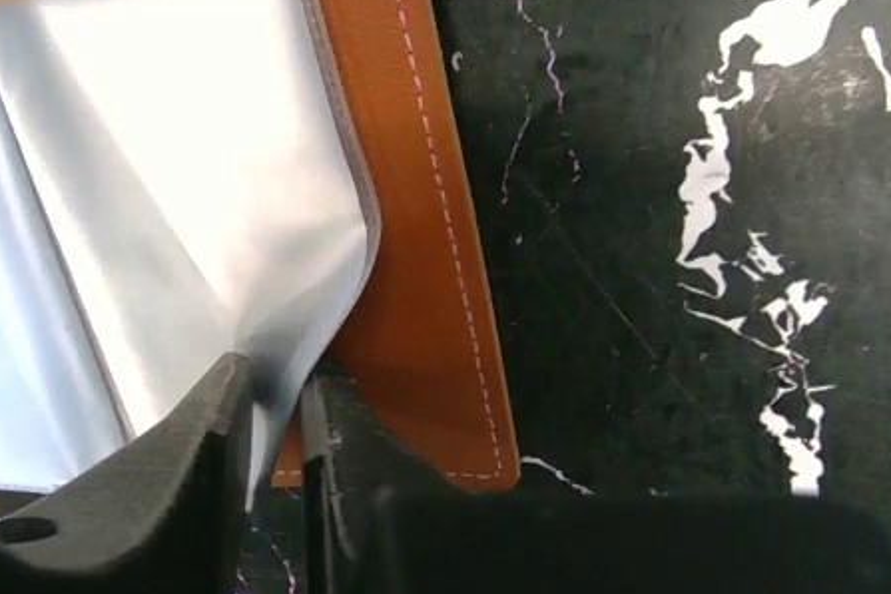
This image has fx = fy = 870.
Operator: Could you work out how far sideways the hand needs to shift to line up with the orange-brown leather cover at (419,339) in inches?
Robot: right by 1.0 in
